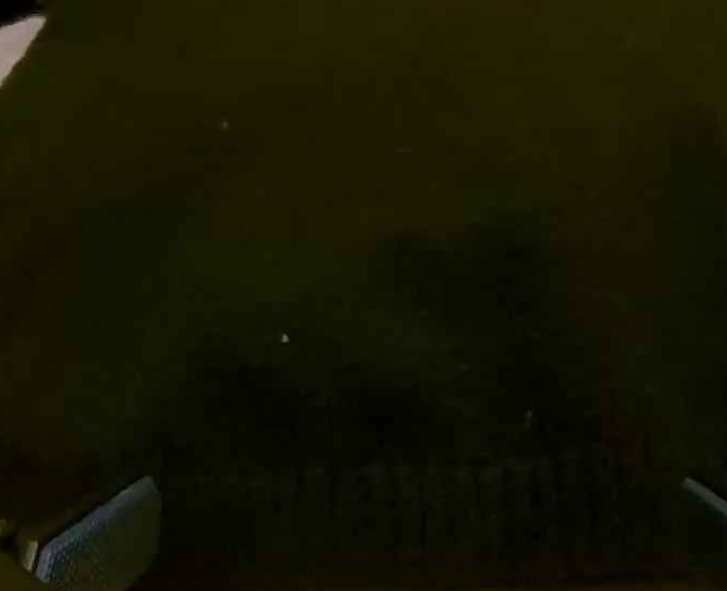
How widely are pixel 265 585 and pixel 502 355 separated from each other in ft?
0.31

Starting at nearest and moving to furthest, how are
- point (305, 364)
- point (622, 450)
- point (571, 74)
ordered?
point (622, 450) → point (305, 364) → point (571, 74)

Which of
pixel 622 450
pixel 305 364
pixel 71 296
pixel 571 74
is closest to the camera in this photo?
pixel 622 450

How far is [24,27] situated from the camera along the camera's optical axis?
1.425ft

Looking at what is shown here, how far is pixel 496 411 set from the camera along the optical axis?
0.739 feet

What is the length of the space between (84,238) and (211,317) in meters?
0.07

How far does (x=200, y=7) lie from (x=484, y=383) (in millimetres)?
268

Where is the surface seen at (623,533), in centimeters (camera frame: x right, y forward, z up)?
(6.9, 20.3, -6.4)

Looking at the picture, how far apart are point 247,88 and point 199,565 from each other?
205 mm

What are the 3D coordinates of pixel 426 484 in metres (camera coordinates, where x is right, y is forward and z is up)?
(0.017, 0.218, -0.052)

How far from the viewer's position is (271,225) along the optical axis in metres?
0.28

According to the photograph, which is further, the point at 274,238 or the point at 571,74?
the point at 571,74

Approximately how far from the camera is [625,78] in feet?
1.01

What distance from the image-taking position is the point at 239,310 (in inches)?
10.03

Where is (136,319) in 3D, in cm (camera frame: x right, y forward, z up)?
(-7.5, 26.1, -0.8)

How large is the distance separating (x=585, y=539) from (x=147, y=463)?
0.12 meters

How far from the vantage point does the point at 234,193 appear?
0.968 ft

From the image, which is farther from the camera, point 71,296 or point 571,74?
point 571,74

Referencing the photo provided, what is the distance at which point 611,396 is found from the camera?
0.22m

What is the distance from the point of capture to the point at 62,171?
31.5cm

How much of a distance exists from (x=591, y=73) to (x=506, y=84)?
3.6 centimetres

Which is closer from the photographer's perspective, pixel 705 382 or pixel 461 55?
pixel 705 382

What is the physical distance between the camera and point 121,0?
40.7 centimetres
